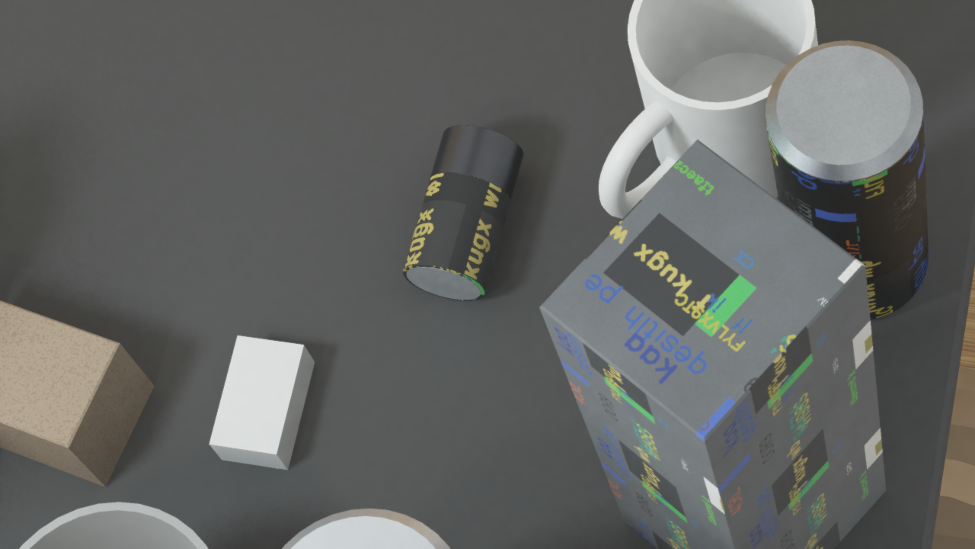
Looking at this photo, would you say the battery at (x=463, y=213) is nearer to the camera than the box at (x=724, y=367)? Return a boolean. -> False
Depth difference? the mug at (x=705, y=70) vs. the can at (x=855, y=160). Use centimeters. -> Approximately 16.9 centimetres
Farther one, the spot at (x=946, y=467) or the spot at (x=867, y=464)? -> The spot at (x=946, y=467)
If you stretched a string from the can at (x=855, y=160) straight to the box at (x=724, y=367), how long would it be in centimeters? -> Approximately 13.5 centimetres
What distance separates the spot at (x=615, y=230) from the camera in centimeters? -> Approximately 78.4 centimetres
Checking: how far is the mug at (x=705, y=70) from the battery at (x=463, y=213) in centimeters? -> Approximately 11.9 centimetres
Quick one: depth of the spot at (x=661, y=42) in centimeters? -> Approximately 99.9 centimetres
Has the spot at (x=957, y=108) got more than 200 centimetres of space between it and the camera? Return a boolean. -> False
